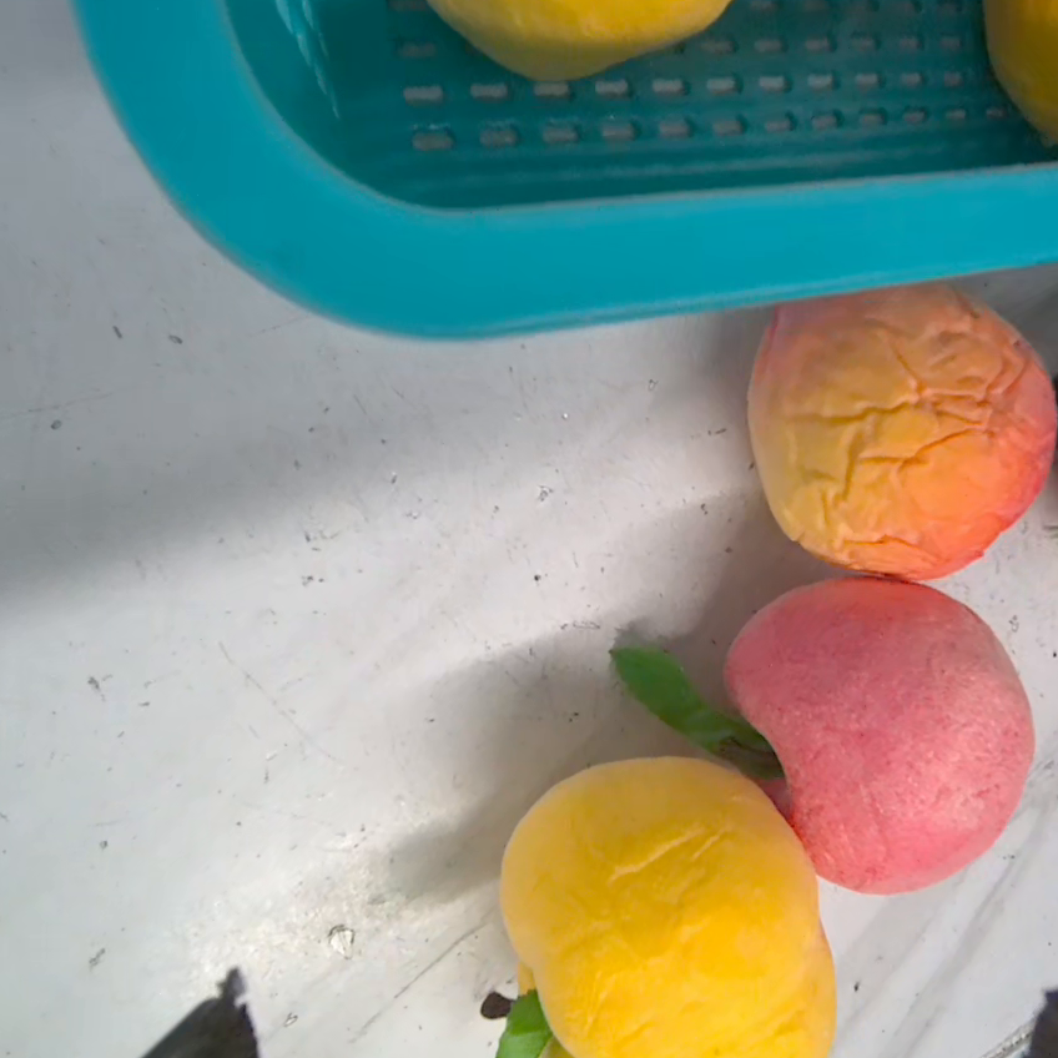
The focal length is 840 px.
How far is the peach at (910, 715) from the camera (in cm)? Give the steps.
Actual span ≈ 5.8 cm
Opposite edges: (785, 772), (1015, 669)
Span in pixels = √((1015 - 785)² + (772 - 669)²) = 252 px
Depth = focal length · actual span / span in pixels = 840 · 5.8 / 252 = 19.3 cm
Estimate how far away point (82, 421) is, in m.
0.169
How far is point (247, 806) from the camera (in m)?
0.189
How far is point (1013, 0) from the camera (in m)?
0.196
